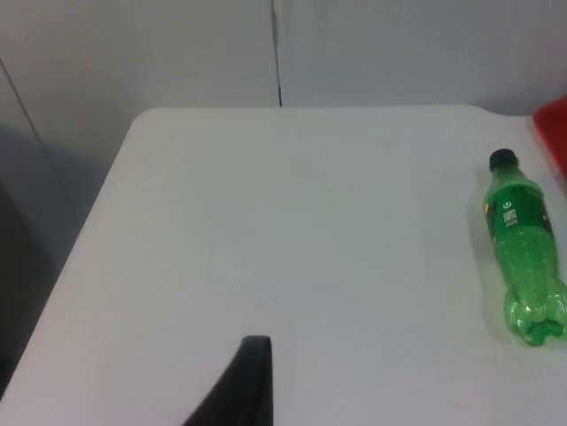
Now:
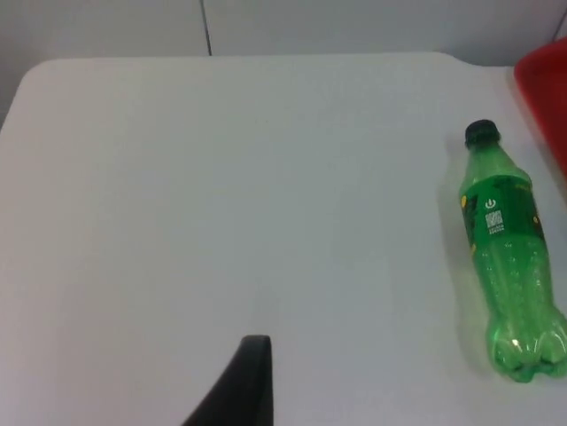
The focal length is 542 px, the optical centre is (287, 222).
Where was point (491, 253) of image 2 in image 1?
[507, 240]
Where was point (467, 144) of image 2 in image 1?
[491, 168]
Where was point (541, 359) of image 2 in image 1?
[547, 319]
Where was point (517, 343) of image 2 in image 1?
[528, 308]
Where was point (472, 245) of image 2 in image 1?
[493, 238]
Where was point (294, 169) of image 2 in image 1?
[346, 187]
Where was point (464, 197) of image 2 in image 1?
[487, 205]
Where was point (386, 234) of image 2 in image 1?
[422, 235]
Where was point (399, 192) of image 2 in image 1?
[433, 205]
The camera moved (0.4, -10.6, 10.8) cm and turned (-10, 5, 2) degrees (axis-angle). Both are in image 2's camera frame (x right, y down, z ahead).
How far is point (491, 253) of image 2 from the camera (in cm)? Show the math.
Match in image 1: (507, 240)
Lens distortion: small
With the camera's turn undone = (507, 240) rotated by (10, -5, -2) degrees = (454, 139)
Shift in y = 139 - 253 = -114 px
Pixels from centre = 139 - 222 = -83 px
Depth = (focal length * move down - pixels from centre * move ahead) / shift = (542 * (-10.6) - (-83) * 10.8) / (-114) = (-5745.2 - (-896.4)) / (-114) = -4848.8 / (-114) = 42.5 cm
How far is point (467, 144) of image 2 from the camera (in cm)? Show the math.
Match in image 1: (491, 168)
Lens distortion: small
With the camera's turn undone = (491, 168) rotated by (10, -5, -2) degrees = (441, 66)
Shift in y = 66 - 144 = -78 px
Pixels from centre = 66 - 222 = -156 px
Depth = (focal length * move down - pixels from centre * move ahead) / shift = (542 * (-10.6) - (-156) * 10.8) / (-78) = (-5745.2 - (-1684.8)) / (-78) = -4060.4 / (-78) = 52.1 cm
